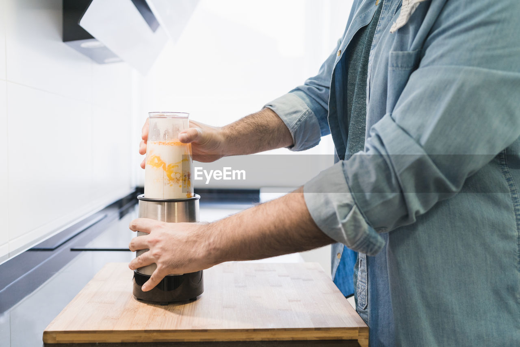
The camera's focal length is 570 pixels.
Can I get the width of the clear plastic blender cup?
About 8.2 cm.
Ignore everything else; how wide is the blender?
About 10.7 cm.
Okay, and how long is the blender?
About 35.7 cm.
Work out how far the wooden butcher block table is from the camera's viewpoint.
About 102.2 cm.
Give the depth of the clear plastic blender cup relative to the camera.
About 105.0 cm.
